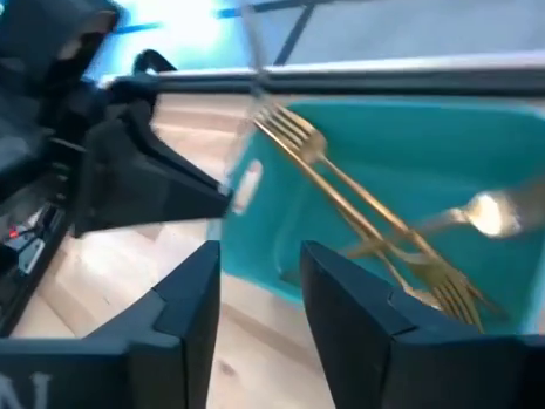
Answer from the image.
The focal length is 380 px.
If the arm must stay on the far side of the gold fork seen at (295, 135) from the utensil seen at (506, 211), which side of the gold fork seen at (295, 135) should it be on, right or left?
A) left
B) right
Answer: A
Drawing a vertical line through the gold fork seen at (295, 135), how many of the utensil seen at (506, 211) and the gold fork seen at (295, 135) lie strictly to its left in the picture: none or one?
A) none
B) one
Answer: A
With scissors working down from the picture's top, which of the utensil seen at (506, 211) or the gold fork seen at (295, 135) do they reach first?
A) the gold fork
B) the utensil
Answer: A
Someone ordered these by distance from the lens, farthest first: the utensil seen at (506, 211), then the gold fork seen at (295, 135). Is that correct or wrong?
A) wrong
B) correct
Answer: A
